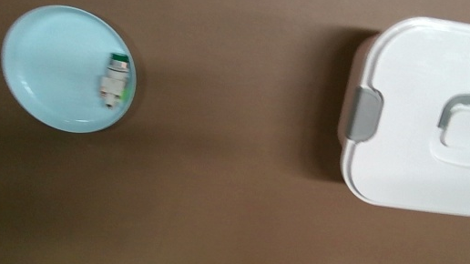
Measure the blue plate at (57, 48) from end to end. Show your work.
Real span ≈ 18.1 cm
Edge pixels: (36, 117), (101, 20)
Span in the image = √((101 - 36)² + (117 - 20)²) = 117 px
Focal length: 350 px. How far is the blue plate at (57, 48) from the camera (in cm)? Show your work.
Depth = focal length × real span / span in the image = 350 × 18.1 / 117 = 54.1 cm
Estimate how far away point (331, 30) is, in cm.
53.4
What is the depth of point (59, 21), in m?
0.504
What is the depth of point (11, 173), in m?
0.579
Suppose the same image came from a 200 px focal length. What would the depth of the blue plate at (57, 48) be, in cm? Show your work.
Depth = focal length × real span / span in the image = 200 × 18.1 / 117 = 30.9 cm
